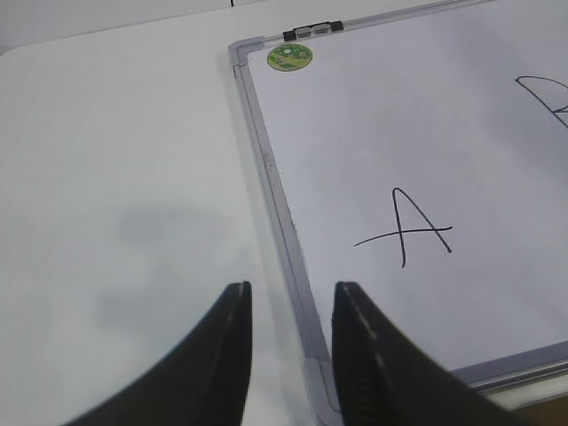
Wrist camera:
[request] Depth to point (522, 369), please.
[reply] Approx. 0.313 meters
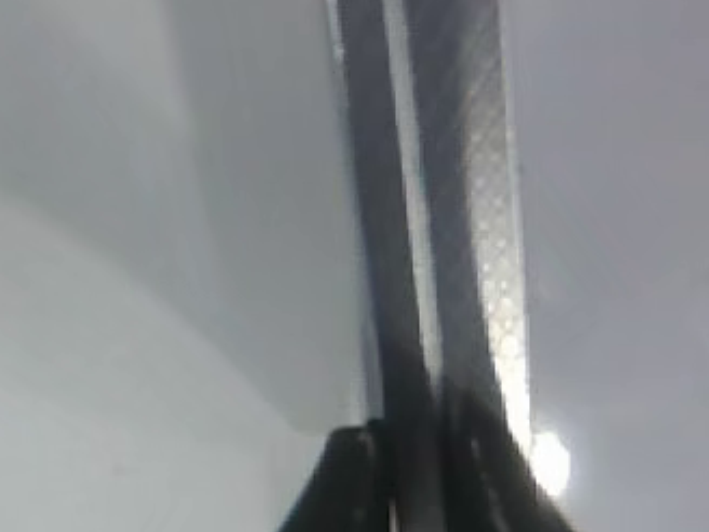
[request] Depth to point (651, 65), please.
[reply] Approx. 0.128 meters
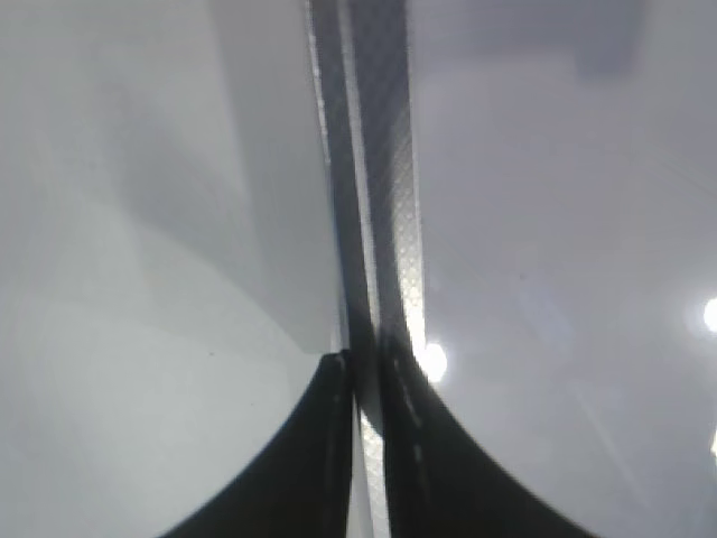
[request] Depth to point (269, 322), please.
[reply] Approx. 0.145 meters
